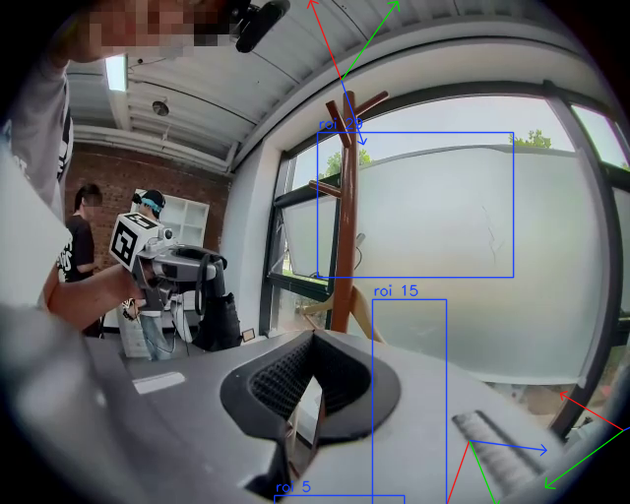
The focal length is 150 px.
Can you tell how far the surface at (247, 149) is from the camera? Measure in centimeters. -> Looks like 174 cm.
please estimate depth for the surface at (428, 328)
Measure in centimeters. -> It's about 63 cm away.
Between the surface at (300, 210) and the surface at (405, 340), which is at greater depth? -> That's the surface at (300, 210).
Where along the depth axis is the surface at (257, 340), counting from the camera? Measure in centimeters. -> The surface at (257, 340) sits about 138 cm away.
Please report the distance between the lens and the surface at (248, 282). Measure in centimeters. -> Approximately 144 cm.
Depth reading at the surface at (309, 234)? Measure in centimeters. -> The depth is 136 cm.
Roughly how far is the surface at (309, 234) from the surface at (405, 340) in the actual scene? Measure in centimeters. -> My estimate is 109 cm.
